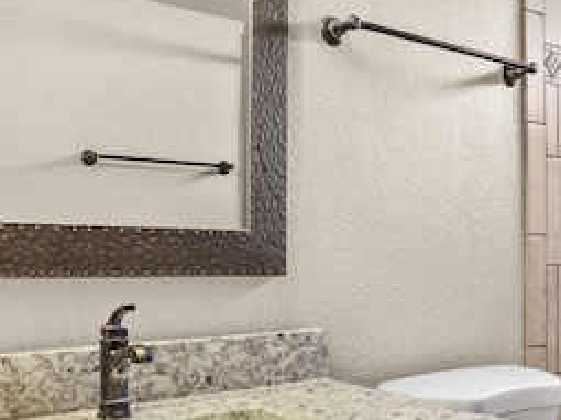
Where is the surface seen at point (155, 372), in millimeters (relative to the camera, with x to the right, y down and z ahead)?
(-221, 288, 1116)

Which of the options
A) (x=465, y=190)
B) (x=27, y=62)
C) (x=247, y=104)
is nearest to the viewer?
(x=27, y=62)

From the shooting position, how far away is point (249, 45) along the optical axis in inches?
51.6

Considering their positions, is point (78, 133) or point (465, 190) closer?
point (78, 133)

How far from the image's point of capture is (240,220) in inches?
50.3

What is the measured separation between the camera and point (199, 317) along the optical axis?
48.3 inches

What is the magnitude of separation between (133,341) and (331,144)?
0.60 metres

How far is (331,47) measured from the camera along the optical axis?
56.6 inches

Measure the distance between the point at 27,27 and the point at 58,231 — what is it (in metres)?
0.34

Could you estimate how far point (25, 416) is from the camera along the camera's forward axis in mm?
995

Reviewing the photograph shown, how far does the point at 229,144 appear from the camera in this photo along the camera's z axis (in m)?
1.29

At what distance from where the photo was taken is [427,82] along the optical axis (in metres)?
1.61

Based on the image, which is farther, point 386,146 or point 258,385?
point 386,146

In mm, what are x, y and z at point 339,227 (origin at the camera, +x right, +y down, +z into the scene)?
(129, 42, 1427)

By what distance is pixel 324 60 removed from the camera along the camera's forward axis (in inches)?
56.2

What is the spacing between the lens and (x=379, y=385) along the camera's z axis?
1.42 meters

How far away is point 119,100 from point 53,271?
1.09ft

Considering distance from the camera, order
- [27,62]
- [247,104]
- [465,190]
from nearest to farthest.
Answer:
[27,62], [247,104], [465,190]

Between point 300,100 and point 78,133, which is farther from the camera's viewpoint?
point 300,100

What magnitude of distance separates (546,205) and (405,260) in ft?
1.86

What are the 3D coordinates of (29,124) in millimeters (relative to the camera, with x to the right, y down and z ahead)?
(-418, -140, 1083)

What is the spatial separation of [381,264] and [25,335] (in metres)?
0.79

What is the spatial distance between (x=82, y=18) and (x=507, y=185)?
3.80 ft
